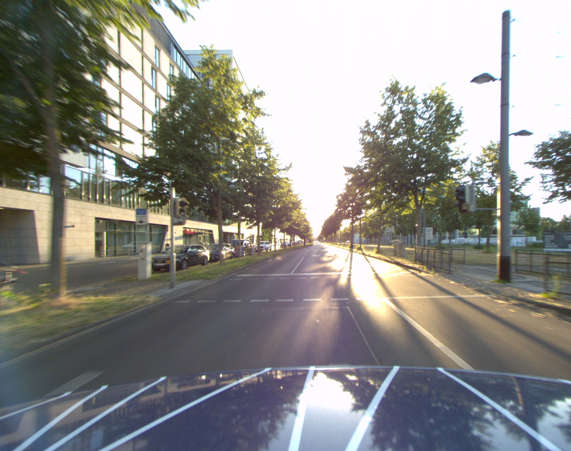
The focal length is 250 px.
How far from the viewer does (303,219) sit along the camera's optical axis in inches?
2085

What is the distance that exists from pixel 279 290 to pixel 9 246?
21092 mm

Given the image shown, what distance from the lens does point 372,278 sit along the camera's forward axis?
33.9 feet

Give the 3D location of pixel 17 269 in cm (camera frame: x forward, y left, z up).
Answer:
(1639, 1554, -268)

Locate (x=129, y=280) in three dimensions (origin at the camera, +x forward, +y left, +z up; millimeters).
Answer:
(12540, 7248, -2633)

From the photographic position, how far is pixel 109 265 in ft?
61.7

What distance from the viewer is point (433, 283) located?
847 cm

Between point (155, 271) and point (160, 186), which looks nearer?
point (160, 186)

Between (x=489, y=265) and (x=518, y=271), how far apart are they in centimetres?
250

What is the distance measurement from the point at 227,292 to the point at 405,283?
6.47 metres

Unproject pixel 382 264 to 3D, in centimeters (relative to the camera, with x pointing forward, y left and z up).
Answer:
(1532, -633, -252)

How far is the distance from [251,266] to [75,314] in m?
11.0

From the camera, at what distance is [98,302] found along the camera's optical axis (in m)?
7.47

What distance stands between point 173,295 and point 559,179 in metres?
24.2

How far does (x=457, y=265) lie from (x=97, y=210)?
27.7m

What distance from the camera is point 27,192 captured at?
18.6 meters

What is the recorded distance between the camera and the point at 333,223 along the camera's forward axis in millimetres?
62243

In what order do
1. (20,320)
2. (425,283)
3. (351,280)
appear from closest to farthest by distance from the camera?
(20,320) → (425,283) → (351,280)

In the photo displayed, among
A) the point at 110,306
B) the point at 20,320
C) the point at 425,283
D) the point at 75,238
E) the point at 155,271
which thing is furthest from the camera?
the point at 75,238

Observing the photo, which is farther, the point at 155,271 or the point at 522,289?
the point at 155,271

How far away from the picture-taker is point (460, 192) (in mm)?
7599

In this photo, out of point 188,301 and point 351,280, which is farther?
point 351,280

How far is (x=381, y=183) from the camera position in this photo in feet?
49.4
